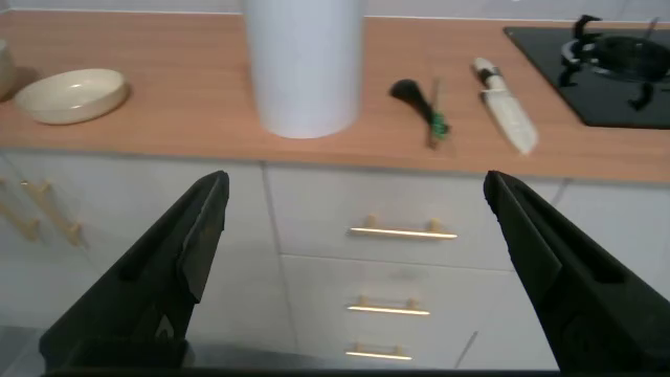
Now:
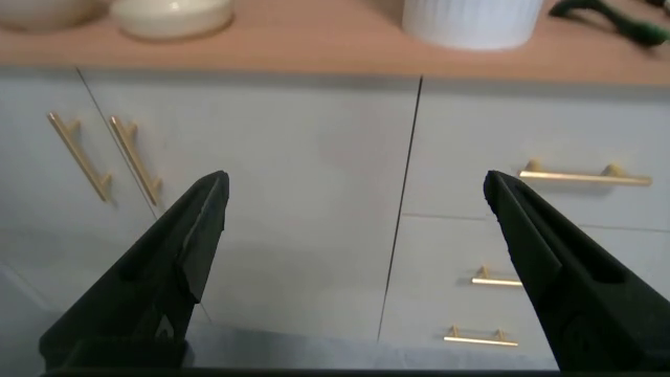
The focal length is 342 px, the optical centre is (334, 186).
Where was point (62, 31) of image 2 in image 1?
out of view
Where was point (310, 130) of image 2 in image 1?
hidden
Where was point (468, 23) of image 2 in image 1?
[282, 122]
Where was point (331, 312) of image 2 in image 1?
[250, 327]
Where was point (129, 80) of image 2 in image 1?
[33, 153]
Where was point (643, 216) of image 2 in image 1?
[472, 259]
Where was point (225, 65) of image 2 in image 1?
[99, 150]
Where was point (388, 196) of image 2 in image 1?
[263, 240]
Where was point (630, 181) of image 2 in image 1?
[442, 236]
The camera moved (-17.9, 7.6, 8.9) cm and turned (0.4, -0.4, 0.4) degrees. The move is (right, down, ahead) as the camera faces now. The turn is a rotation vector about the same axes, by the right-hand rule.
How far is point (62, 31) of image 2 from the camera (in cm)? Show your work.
In image 1: out of view, so can't triangulate
Depth by eye: about 37.5 cm
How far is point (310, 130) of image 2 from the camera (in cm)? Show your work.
In image 1: hidden, so can't triangulate
Depth by eye: about 38.7 cm
